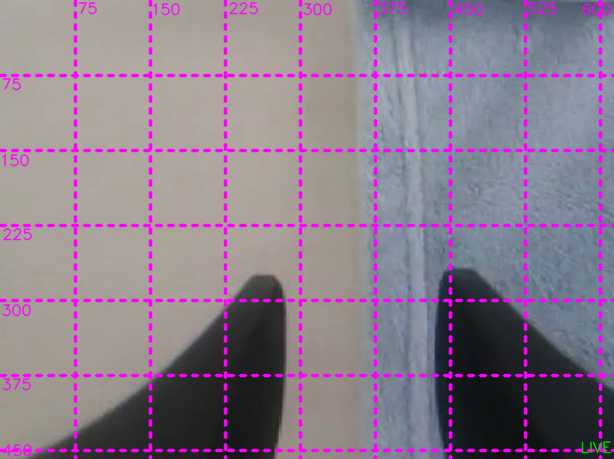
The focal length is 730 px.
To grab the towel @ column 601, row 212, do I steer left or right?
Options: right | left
right
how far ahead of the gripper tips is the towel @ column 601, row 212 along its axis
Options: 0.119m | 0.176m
0.119m
